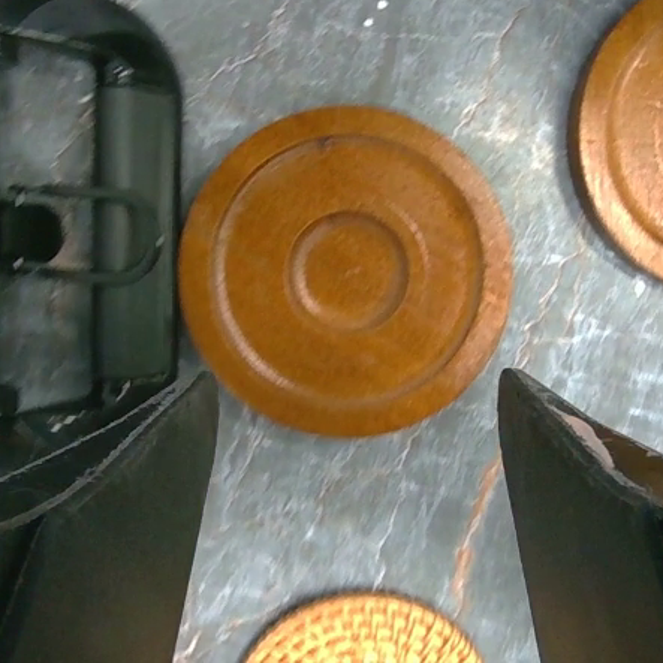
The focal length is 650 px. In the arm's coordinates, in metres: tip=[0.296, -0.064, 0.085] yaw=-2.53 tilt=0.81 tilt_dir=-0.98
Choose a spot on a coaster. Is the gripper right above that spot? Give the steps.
Coaster: pixel (344, 270)
Spot straight below the gripper: (352, 345)
Gap right in the image ≈ -0.002 m
Gap up in the image ≈ 0.026 m
Image right, in the arm's axes = (cos(yaw), sin(yaw)) = (cos(-2.53), sin(-2.53)) = (-0.819, -0.574)
Image up, in the arm's axes = (-sin(yaw), cos(yaw)) = (0.574, -0.819)
Move = gap right × image right + gap up × image up = -0.002 × (-0.819, -0.574) + 0.026 × (0.574, -0.819) = (0.017, -0.020) m
New position = tip + move = (0.296, -0.064) + (0.017, -0.020) = (0.313, -0.084) m
Length of the move = √(0.017² + (-0.020)²) = 0.026 m
Lined up (within 0.02 m)? 0.026 ≥ 0.02, so no
